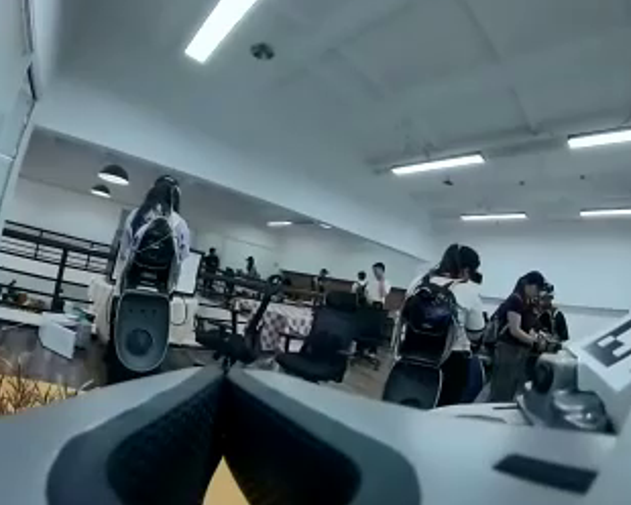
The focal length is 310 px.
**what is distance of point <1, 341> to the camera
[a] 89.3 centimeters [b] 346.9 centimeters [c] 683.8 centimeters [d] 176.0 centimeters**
[d] 176.0 centimeters

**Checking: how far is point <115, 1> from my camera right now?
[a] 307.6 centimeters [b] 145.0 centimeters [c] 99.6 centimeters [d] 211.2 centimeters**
[d] 211.2 centimeters

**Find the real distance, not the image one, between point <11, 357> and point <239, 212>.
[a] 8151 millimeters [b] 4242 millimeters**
[b] 4242 millimeters

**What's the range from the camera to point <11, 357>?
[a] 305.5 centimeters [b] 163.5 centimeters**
[b] 163.5 centimeters

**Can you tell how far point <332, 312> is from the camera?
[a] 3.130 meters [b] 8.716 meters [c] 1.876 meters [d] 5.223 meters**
[a] 3.130 meters

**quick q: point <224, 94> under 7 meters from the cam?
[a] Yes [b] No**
[a] Yes

